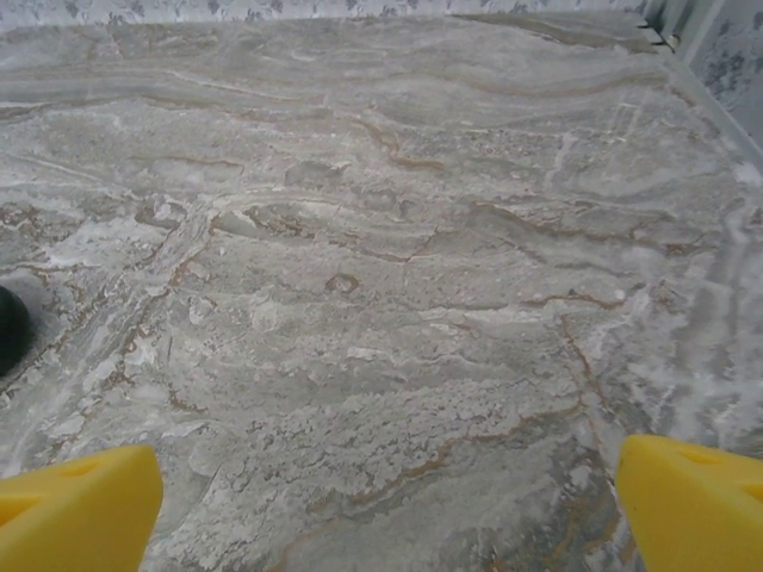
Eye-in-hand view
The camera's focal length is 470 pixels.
remaining stroke from fingertips to the black puck near x=14, y=315: 9.2 centimeters
lateral correction for the black puck near x=14, y=315: left
